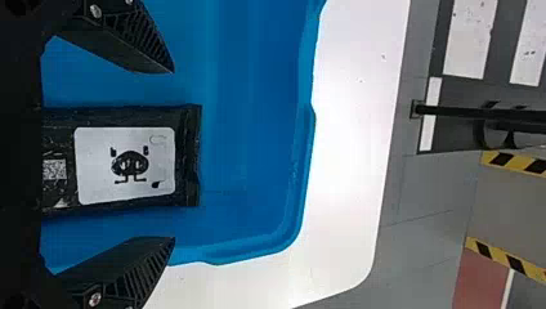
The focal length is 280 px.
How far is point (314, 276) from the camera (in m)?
0.364
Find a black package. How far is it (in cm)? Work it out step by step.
Pixel: (120, 152)
Edge pixels: (120, 108), (123, 208)
Size in the image = √((123 - 120)² + (208 - 108)²) = 100 px
Actual size ≈ 7.6 cm
Distance from the camera = focal length · actual size / size in the image = 280 · 7.6 / 100 = 21.3 cm
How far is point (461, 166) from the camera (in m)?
1.820
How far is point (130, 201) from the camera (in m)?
0.214
